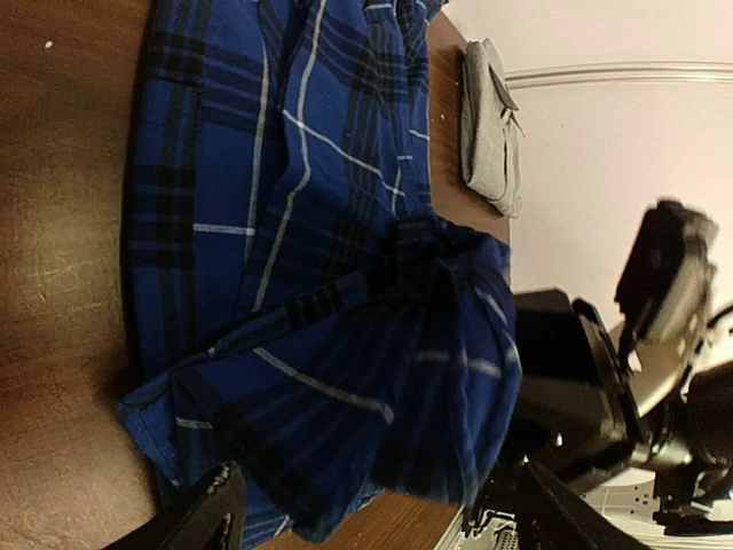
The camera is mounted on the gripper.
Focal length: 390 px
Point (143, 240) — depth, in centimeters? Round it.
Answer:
Around 12 cm.
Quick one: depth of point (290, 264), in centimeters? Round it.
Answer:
18 cm.
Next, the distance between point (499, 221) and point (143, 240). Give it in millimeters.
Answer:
About 577 mm.
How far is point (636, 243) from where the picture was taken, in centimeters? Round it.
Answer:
About 15 cm.
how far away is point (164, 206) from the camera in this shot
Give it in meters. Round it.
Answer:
0.13 m.
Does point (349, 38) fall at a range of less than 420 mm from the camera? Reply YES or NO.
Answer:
YES
